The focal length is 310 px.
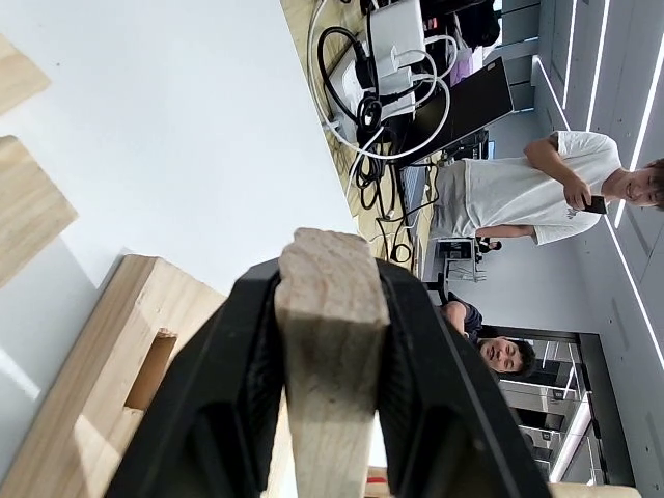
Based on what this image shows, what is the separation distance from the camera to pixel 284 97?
32.0 centimetres

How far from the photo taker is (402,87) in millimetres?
453

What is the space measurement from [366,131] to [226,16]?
222mm

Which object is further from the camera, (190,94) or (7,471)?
(190,94)

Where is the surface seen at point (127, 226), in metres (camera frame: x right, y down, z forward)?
(-0.114, -0.018, 0.177)

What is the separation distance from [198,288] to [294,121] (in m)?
0.224

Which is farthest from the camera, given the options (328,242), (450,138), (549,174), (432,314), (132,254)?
(549,174)

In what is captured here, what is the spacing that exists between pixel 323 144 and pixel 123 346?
31.9cm

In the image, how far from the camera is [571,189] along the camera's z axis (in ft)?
3.645

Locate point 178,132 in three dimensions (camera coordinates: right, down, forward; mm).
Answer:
(-101, -84, 209)

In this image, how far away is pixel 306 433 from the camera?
0.085m

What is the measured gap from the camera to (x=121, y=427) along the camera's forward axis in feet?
0.469

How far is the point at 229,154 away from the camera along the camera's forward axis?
250 mm

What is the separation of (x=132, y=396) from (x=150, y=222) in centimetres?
9.7

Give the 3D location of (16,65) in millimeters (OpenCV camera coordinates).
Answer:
(-118, -73, 113)

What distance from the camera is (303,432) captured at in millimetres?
85

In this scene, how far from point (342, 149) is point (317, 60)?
116 millimetres

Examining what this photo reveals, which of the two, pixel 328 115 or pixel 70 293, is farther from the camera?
pixel 328 115

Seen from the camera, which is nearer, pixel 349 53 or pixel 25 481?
pixel 25 481

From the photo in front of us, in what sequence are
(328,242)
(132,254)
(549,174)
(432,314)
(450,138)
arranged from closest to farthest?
(432,314)
(328,242)
(132,254)
(450,138)
(549,174)

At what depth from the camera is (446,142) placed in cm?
63.6

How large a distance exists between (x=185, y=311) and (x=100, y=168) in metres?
0.088

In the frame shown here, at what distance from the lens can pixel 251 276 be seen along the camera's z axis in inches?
3.03
